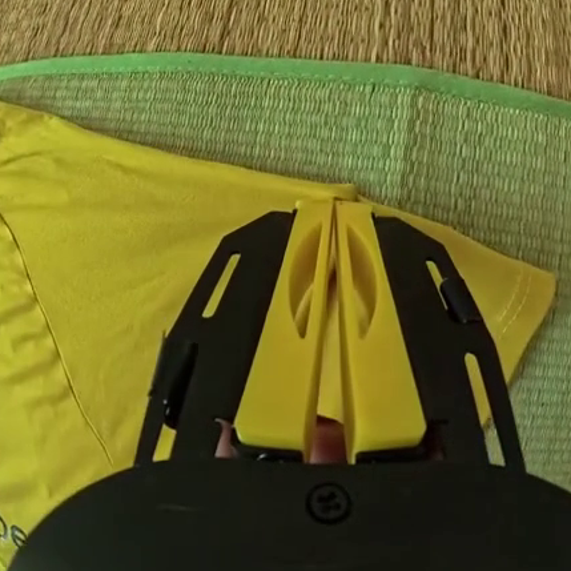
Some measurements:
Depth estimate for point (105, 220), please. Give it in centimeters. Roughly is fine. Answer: 24 cm.
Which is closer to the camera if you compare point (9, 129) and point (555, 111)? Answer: Point (555, 111).
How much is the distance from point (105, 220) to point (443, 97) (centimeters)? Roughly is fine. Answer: 23 cm.
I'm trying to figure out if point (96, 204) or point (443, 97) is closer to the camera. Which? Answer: Point (443, 97).
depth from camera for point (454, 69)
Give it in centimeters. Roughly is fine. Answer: 18 cm.
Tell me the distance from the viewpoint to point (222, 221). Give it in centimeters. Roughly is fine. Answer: 22 cm.
